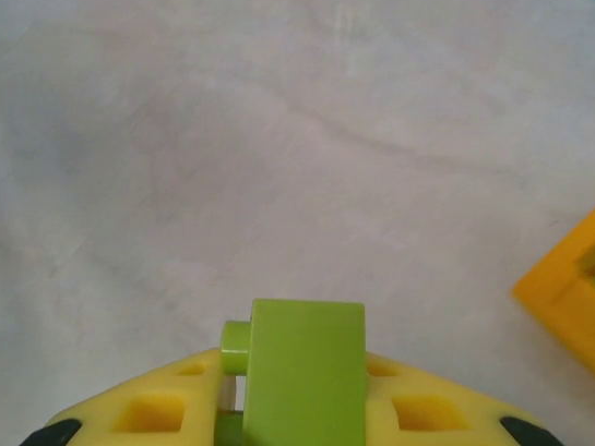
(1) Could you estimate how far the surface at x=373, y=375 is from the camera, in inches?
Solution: 3.2 in
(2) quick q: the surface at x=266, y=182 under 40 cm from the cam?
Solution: yes
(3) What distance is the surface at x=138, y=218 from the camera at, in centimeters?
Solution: 27.1 cm
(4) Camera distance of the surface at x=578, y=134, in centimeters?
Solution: 31.4 cm
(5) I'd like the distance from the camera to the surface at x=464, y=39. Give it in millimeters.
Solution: 398 mm
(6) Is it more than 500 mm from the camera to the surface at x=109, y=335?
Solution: no
